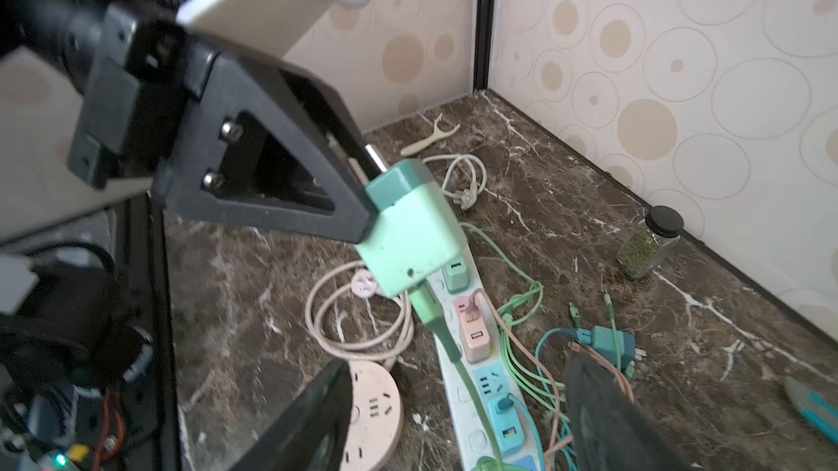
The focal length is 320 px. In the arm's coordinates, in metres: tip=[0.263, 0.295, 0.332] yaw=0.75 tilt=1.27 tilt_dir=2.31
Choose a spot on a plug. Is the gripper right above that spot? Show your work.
Plug: pixel (413, 228)
Going straight down, the gripper lands: below the picture
Error right in the picture: about -0.017 m
Error up in the picture: about 0.053 m
Picture right, in the arm's axes = (cos(yaw), sin(yaw)) = (cos(0.75), sin(0.75)) = (0.732, 0.682)
Picture up, in the arm's axes = (-sin(yaw), cos(yaw)) = (-0.682, 0.732)
Move = error right * picture right + error up * picture up = -0.017 * (0.732, 0.682) + 0.053 * (-0.682, 0.732) = (-0.049, 0.027) m
Target = tip + move = (0.263, 0.295) + (-0.049, 0.027) = (0.214, 0.322) m
Length of the move = sqrt((-0.049)^2 + 0.027^2) = 0.056 m
Lined up (within 0.02 m)? 0.056 >= 0.02, so no
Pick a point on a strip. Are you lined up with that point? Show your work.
Strip: pixel (473, 442)
Going straight down, the gripper lands: below the picture
Error right in the picture: about 0.024 m
Error up in the picture: about 0.035 m
Picture right, in the arm's axes = (cos(yaw), sin(yaw)) = (cos(0.75), sin(0.75)) = (0.732, 0.682)
Picture up, in the arm's axes = (-sin(yaw), cos(yaw)) = (-0.682, 0.732)
Move = error right * picture right + error up * picture up = 0.024 * (0.732, 0.682) + 0.035 * (-0.682, 0.732) = (-0.006, 0.042) m
Target = tip + move = (0.263, 0.295) + (-0.006, 0.042) = (0.257, 0.337) m
Length of the move = sqrt((-0.006)^2 + 0.042^2) = 0.042 m
Lined up (within 0.02 m)? 0.042 >= 0.02, so no
